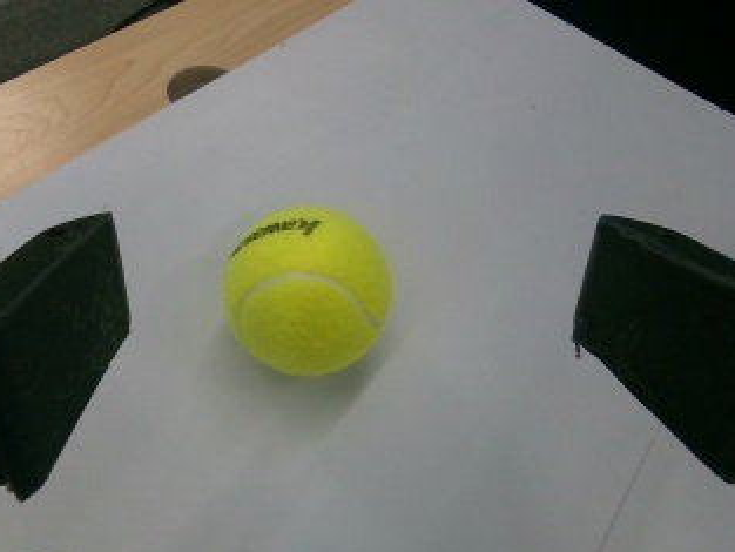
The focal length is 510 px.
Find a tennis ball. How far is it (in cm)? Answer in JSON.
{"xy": [306, 292], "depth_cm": 17.4}
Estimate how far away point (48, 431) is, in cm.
7.3
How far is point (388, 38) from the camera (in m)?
0.357
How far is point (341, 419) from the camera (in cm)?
21.2
